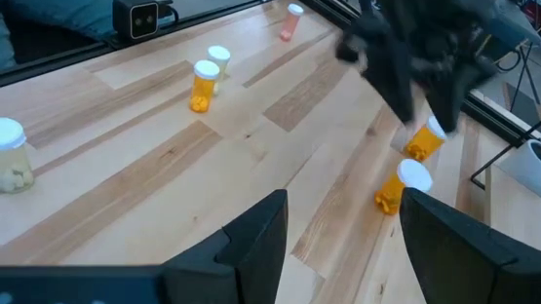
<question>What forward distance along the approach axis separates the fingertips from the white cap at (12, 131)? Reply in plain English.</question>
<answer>Along the gripper's pointing direction, the white cap at (12, 131) lies ahead of the fingertips by 4.3 in.</answer>
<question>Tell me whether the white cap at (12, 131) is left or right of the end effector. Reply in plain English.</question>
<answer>From the hand's current position, the white cap at (12, 131) is to the left.</answer>
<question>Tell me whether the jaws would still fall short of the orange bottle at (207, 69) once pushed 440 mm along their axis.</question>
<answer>nope</answer>
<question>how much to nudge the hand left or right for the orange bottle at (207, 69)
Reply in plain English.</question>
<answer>Laterally, the orange bottle at (207, 69) lies away from the gripper tips by 5.2 in left.</answer>
